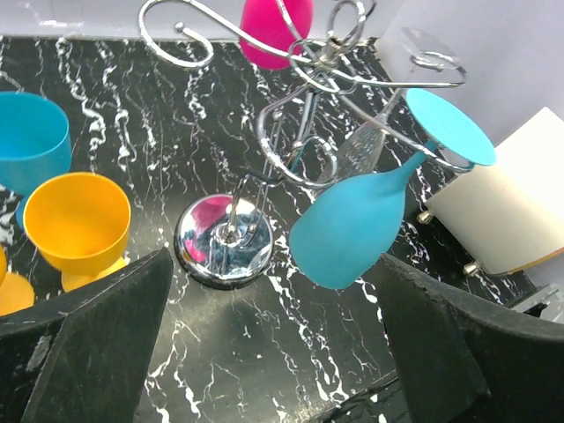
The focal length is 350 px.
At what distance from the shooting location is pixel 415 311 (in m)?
0.104

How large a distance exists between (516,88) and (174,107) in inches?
26.49

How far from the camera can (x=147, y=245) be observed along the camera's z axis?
0.470 metres

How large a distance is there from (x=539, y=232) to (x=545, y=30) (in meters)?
0.408

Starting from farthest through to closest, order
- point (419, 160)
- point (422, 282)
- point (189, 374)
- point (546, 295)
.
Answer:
point (546, 295) > point (189, 374) > point (419, 160) > point (422, 282)

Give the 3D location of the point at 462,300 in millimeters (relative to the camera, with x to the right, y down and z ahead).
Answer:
(49, 23, 90)

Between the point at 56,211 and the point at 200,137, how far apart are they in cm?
30.2

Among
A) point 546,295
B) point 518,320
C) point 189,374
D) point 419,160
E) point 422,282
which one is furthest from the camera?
point 546,295

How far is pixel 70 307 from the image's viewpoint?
85mm

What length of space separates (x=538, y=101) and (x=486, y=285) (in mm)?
368

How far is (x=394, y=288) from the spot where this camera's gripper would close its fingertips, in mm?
52

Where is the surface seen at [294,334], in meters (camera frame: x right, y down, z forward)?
(0.027, 0.169, 0.482)

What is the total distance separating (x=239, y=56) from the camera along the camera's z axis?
2.371ft

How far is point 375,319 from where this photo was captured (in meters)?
0.538

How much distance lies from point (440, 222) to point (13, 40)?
824 millimetres

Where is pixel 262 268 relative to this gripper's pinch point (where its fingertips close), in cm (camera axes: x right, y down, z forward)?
(-1.7, 5.9, 34.8)

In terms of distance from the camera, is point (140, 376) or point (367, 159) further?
point (367, 159)

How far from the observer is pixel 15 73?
1.721ft

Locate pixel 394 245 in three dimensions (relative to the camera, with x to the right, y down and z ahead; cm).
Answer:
(21.5, 5.7, 62.3)

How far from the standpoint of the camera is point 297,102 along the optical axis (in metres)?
0.714

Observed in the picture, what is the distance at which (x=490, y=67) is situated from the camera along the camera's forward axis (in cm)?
72.3

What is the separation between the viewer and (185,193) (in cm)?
52.8

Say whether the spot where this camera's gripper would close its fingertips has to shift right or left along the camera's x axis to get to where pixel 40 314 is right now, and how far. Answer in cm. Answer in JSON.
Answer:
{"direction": "left", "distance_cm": 5.3}

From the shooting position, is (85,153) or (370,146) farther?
(85,153)

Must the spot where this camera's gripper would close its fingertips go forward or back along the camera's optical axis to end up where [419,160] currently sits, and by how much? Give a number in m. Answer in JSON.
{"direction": "forward", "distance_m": 0.099}

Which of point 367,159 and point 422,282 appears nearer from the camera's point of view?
point 422,282

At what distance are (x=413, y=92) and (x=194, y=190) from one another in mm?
375
